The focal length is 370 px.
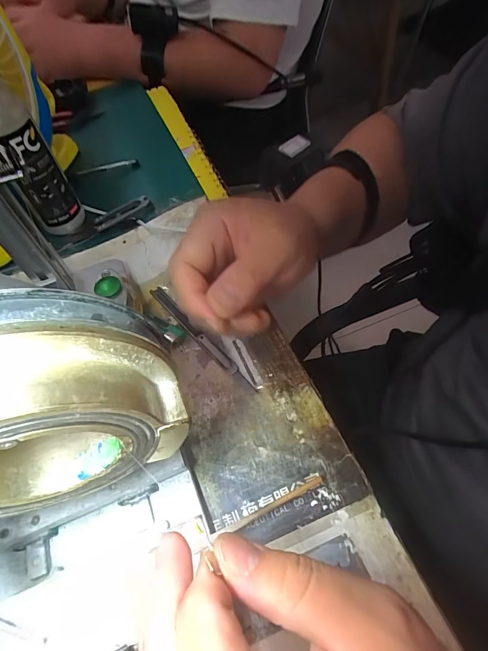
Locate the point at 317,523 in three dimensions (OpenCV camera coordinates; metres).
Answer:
(0.051, 0.139, 0.250)

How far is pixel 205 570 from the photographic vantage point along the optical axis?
11.7 centimetres

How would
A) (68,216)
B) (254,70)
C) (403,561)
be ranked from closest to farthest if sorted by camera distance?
(403,561) < (68,216) < (254,70)

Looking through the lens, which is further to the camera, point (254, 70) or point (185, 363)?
point (254, 70)

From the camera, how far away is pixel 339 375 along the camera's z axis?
21.07 inches

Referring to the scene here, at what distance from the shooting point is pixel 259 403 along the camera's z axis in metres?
0.302

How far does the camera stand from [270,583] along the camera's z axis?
118mm

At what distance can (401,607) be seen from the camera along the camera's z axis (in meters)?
0.119

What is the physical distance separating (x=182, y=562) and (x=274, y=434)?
0.165 metres

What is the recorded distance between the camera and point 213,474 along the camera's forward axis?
271mm

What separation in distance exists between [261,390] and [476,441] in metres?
0.168

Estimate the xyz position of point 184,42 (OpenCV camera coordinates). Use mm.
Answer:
(-89, -419, 562)

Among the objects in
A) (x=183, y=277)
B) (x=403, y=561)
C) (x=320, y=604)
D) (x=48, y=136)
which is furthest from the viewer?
(x=48, y=136)

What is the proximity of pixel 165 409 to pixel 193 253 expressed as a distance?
0.095 m

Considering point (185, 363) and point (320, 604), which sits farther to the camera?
point (185, 363)

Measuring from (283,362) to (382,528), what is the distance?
5.64 inches

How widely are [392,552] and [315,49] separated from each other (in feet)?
3.103

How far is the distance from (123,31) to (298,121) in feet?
1.968

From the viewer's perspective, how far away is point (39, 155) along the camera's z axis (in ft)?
1.168

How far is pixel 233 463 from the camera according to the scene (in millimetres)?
274

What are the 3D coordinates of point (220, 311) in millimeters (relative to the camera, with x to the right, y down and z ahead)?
(-13, -7, 201)

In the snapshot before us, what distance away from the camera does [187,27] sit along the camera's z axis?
2.071ft

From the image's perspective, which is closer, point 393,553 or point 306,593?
point 306,593
